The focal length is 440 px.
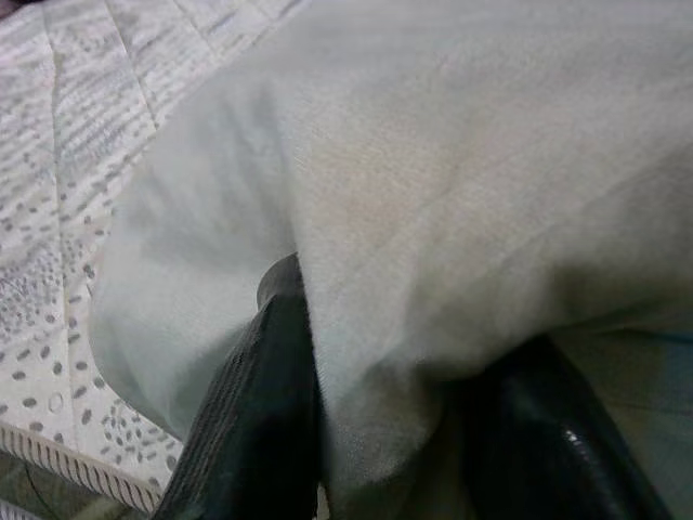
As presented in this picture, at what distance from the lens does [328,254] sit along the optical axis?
0.062m

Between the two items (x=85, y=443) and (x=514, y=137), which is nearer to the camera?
(x=514, y=137)

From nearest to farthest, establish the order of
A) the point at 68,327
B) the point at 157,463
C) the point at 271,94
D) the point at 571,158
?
the point at 571,158
the point at 271,94
the point at 157,463
the point at 68,327

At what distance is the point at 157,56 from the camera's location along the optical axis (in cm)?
54.4

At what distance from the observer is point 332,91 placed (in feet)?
0.246

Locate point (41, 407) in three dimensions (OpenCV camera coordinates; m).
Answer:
(-0.182, 0.090, 0.262)

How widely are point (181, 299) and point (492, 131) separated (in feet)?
0.284

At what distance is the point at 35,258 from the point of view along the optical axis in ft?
1.120

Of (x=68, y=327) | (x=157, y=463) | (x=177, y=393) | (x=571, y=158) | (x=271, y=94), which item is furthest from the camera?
(x=68, y=327)

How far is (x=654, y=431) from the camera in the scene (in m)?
0.075

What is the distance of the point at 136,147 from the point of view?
1.386 feet

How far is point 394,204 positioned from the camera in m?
0.061

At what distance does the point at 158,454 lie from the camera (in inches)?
9.42

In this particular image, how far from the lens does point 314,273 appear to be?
0.204 ft

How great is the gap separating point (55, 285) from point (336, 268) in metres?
0.336

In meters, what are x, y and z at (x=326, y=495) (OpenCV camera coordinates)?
(-0.003, 0.034, 0.062)

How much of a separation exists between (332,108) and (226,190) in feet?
0.150

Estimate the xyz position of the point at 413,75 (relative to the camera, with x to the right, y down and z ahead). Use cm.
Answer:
(1.1, -2.9, 7.2)

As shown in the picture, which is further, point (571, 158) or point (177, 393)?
point (177, 393)

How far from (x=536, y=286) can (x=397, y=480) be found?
32 mm

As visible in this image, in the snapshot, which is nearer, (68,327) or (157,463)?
(157,463)

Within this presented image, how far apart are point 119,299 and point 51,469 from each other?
0.621 ft

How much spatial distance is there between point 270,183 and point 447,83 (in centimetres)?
4.1
